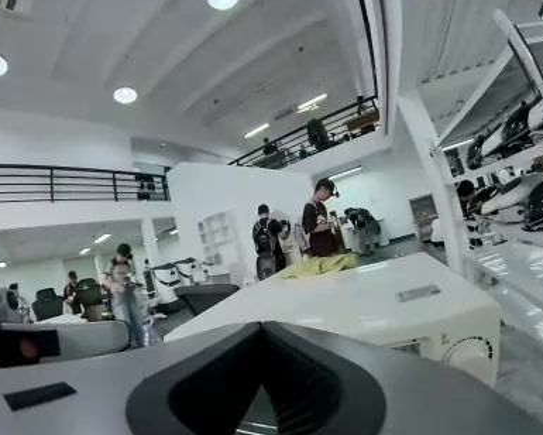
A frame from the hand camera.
Estimate how far from the lens point (167, 27) is. Approx. 10.2 feet
Point (412, 318) further away than point (308, 314)? Answer yes or no. No
Which is closest to the camera between point (229, 65) and point (226, 143)? Point (229, 65)
Estimate the camera's range to point (428, 213). Approx. 14.3 feet
Tell me how far into the scene point (223, 117) sits, measured from the camera. Approx. 20.1 feet
How far is point (308, 314) away from point (223, 117)? Approx. 22.5 feet
